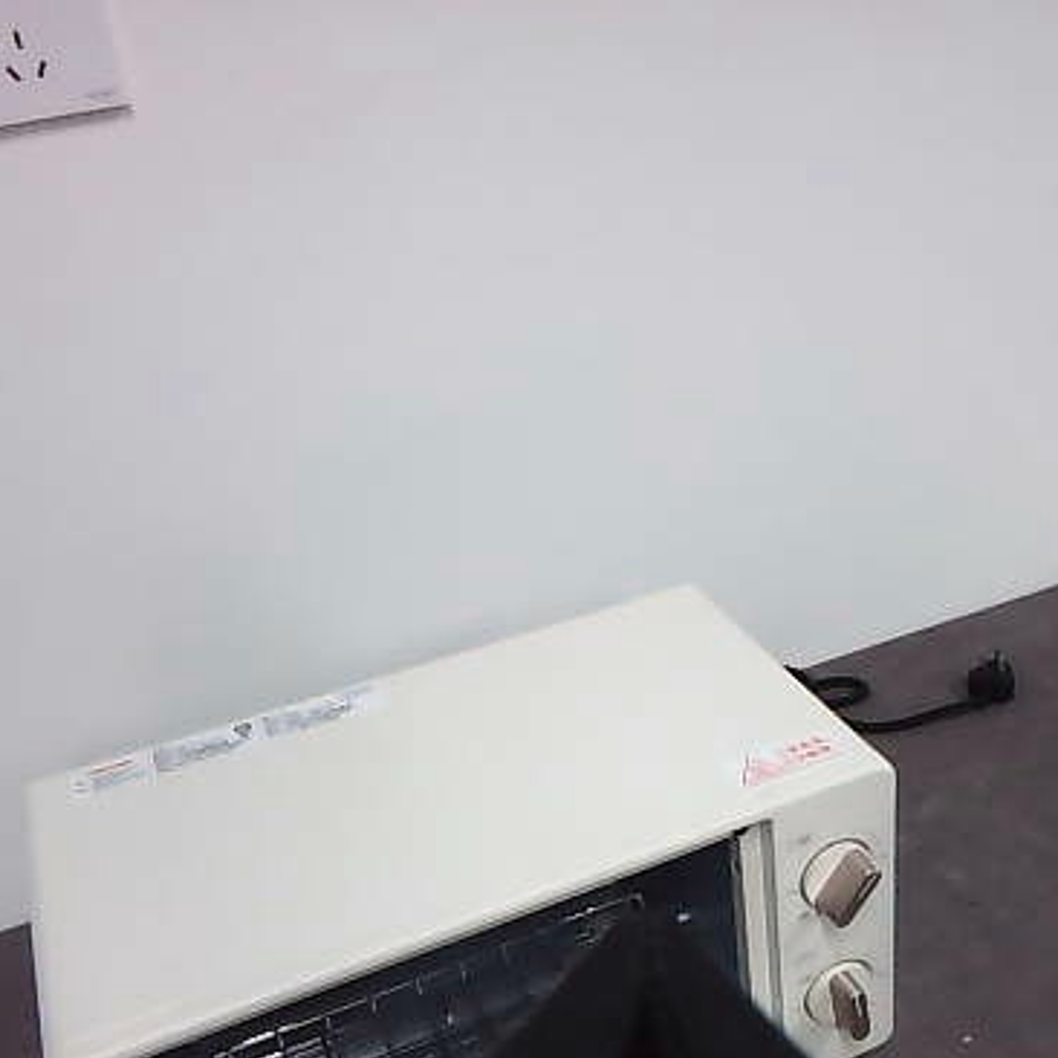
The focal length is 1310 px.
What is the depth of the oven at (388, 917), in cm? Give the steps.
Real size: about 35.9 cm
Edges: (38, 1002), (898, 795)
Size in the image = sqrt((898 - 38)^2 + (1002 - 795)^2) = 885 px
Depth = focal length * real size / size in the image = 1310 * 35.9 / 885 = 53.1 cm
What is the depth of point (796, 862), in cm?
57.7
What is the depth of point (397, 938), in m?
0.511
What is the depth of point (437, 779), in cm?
59.8
